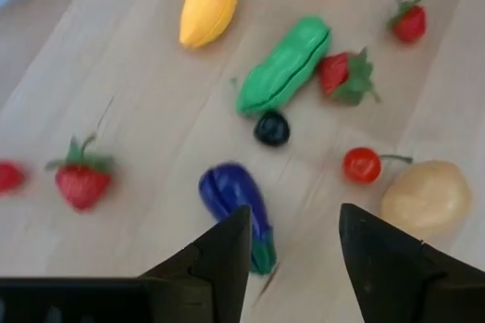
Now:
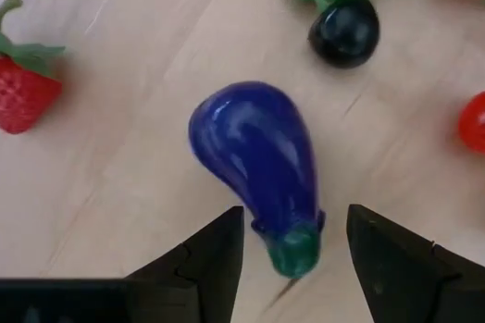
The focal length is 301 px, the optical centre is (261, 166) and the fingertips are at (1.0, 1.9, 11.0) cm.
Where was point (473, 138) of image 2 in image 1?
[352, 174]
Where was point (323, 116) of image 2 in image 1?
[269, 176]
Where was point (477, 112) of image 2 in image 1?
[349, 161]
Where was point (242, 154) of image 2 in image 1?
[226, 203]
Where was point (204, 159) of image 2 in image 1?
[208, 206]
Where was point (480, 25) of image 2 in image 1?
[345, 115]
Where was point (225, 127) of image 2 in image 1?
[217, 188]
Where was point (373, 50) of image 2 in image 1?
[289, 136]
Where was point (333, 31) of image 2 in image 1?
[265, 130]
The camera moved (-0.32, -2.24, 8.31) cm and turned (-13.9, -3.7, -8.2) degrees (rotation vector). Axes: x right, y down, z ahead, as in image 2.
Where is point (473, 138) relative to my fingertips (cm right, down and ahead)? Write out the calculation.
Match in image 1: (352, 174)
Lens distortion: small
Corrected for the turn = (352, 174) rotated by (13.9, 3.7, 8.2) degrees = (379, 115)
Disparity in x = 379 − 473 = -94 px
Pixels from centre = 379 − 261 = 118 px
Depth = (focal length × move right − pixels from centre × move ahead) ÷ disparity = (301 × (-0.32) − 118 × 8.31) ÷ (-94) = (-96.32 − 980.58) ÷ (-94) = -1076.9 ÷ (-94) = 11.5 cm
Right of the camera = (x − centre x) × depth ÷ focal length = (473 − 261) × 11.5 ÷ 301 = 8.1 cm
Down from the camera = (y − centre y) × depth ÷ focal length = (138 − 166) × 11.5 ÷ 301 = -1.1 cm
From the fingertips = (right, down, depth) − fingertips = (8.1, -1.1, 11.5) − (1.0, 1.9, 11.0) = (7.1, -3.0, 0.5) cm
Between the fingers? no
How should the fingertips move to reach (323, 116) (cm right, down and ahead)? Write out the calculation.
Match in image 1: (269, 176)
Lens distortion: small
Corrected for the turn = (269, 176) rotated by (13.9, 3.7, 8.2) degrees = (293, 105)
Disparity in x = 293 − 323 = -30 px
Pixels from centre = 293 − 261 = 32 px
Depth = (focal length × move right − pixels from centre × move ahead) ÷ disparity = (301 × (-0.32) − 32 × 8.31) ÷ (-30) = (-96.32 − 265.92) ÷ (-30) = -362.24 ÷ (-30) = 12.1 cm
Right of the camera = (x − centre x) × depth ÷ focal length = (323 − 261) × 12.1 ÷ 301 = 2.5 cm
Down from the camera = (y − centre y) × depth ÷ focal length = (116 − 166) × 12.1 ÷ 301 = -2.0 cm
From the fingertips = (right, down, depth) − fingertips = (2.5, -2.0, 12.1) − (1.0, 1.9, 11.0) = (1.5, -3.9, 1.1) cm
Between the fingers? no
